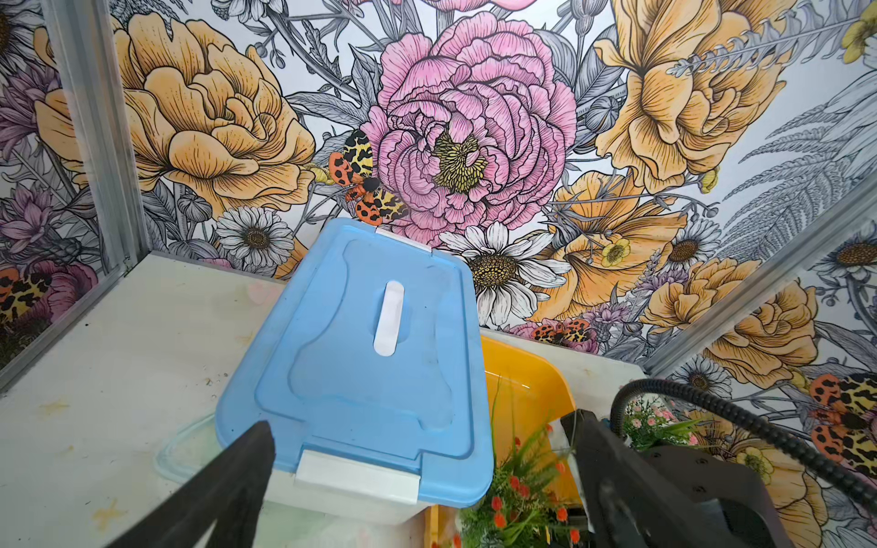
The approach-axis offset between the TCP and the storage box located at 361,371 is one hundred fifty-nine millimetres.
The horizontal offset in the image from the tool tip to the storage box located at 361,371 is sixty-six millimetres to the left.
